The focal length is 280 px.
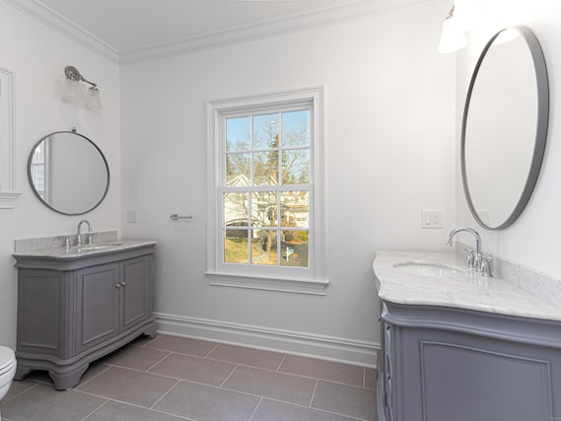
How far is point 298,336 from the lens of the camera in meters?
2.29

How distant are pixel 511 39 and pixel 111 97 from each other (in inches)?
120

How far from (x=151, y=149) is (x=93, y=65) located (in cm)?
89

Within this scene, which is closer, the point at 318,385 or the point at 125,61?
the point at 318,385

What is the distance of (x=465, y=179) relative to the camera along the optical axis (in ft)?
5.83

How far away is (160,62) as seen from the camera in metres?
2.66

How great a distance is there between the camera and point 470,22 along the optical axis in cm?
143

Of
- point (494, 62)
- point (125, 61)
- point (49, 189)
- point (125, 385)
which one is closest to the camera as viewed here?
point (494, 62)

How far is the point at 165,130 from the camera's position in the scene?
265 centimetres

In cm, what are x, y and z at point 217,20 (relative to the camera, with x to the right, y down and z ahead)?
(-52, -156, 230)

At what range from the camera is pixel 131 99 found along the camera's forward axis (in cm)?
275

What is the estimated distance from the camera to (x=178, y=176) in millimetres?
2612

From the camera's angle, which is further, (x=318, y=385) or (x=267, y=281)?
(x=267, y=281)

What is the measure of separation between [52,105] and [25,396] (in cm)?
208

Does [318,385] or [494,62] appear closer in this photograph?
[494,62]

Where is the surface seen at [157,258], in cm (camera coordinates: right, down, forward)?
(-119, 46, 267)

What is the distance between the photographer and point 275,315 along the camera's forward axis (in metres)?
2.37

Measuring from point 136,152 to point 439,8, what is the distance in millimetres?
2762

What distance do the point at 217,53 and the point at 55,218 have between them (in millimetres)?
1947

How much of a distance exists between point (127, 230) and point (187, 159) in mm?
967

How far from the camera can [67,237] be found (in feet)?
7.47

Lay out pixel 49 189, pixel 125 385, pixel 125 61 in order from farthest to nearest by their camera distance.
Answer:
pixel 125 61 → pixel 49 189 → pixel 125 385

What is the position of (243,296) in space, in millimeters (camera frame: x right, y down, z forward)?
(-330, 746, 2450)
